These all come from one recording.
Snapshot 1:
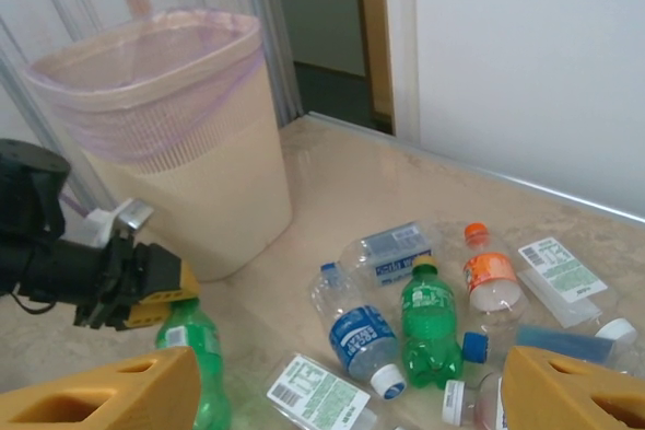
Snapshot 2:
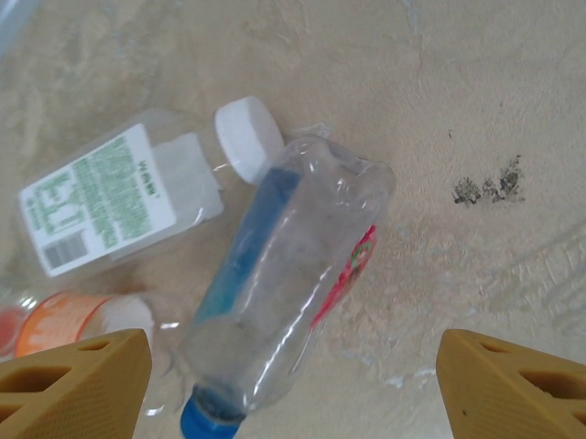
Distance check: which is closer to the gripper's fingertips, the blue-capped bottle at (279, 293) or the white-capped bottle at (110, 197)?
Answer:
blue-capped bottle
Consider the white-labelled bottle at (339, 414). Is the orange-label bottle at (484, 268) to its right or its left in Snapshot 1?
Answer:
right
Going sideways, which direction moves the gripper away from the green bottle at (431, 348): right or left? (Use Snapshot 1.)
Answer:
left
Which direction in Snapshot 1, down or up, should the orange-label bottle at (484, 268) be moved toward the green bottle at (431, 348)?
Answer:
down
